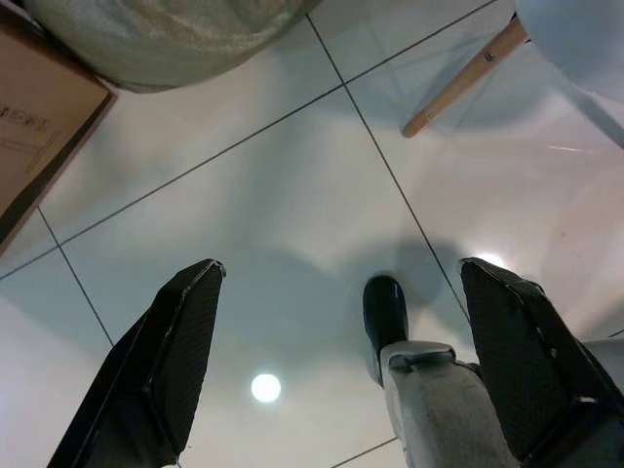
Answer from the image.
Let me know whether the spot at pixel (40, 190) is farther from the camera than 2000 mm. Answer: No.
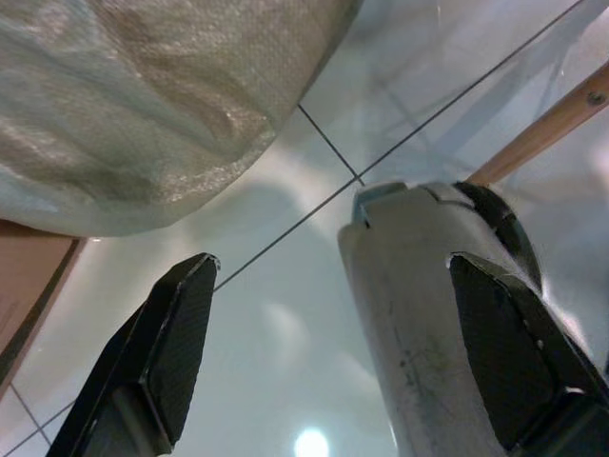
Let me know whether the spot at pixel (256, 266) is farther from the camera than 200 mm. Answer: Yes.
